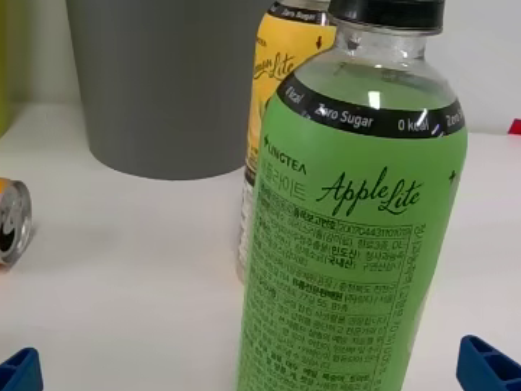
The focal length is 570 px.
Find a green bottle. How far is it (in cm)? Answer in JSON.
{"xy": [360, 172], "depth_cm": 14.9}
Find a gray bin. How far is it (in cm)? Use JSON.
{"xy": [166, 2], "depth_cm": 39.5}
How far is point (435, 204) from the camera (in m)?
0.158
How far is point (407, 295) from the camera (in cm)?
17.1
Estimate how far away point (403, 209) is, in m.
0.154
